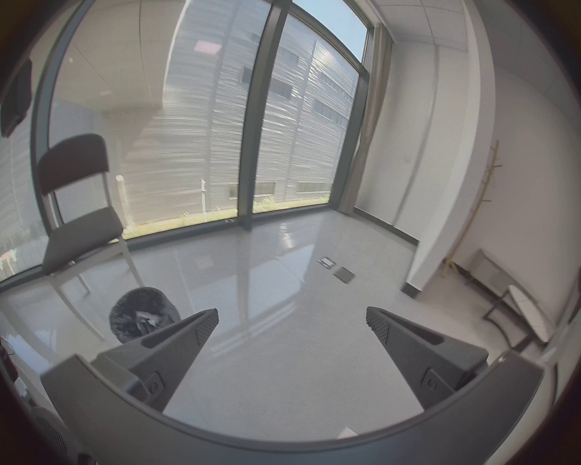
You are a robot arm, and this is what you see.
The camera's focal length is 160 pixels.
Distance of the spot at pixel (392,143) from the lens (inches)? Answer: It's about 67.7 inches away.
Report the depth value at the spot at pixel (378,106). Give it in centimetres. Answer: Maybe 152.9 centimetres.
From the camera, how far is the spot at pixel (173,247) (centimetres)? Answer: 98.6 centimetres.
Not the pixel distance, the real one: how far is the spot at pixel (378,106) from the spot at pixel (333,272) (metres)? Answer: They're about 2.155 metres apart.
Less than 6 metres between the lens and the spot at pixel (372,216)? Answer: yes
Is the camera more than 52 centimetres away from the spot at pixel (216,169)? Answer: yes
